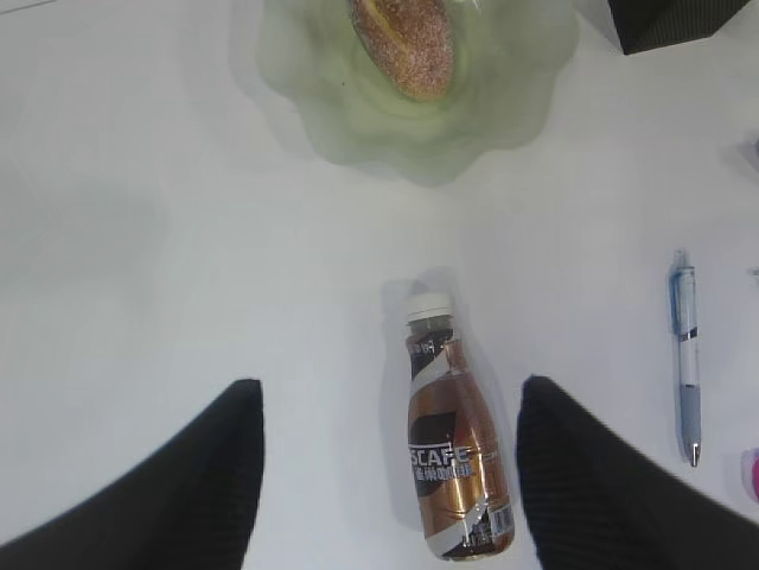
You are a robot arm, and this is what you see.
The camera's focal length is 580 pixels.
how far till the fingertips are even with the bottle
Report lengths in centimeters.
19.0 cm
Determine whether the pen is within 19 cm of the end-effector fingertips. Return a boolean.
false
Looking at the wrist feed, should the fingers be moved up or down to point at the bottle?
down
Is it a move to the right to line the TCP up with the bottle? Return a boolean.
true
